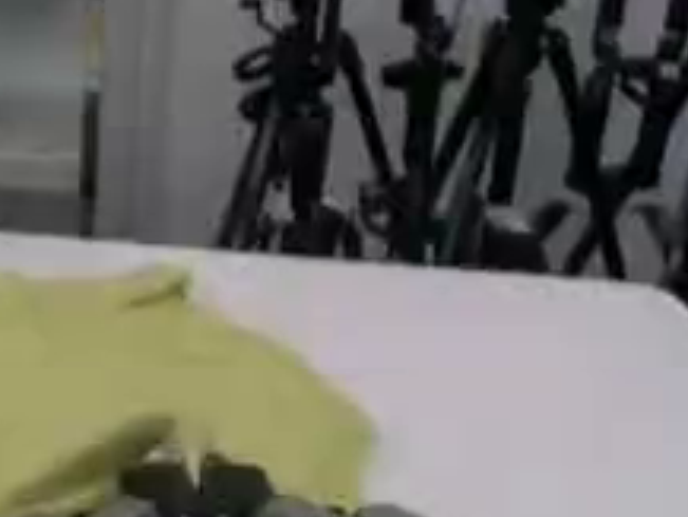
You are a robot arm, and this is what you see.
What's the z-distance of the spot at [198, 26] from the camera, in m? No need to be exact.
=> 1.71m or so.
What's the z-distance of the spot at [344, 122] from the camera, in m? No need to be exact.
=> 1.66m or so.
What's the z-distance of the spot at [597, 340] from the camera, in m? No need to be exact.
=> 0.69m or so.
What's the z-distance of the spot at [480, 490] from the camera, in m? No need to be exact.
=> 0.50m or so.
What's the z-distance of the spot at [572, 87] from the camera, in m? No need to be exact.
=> 1.44m or so.
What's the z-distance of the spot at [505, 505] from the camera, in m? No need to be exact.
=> 0.49m or so.
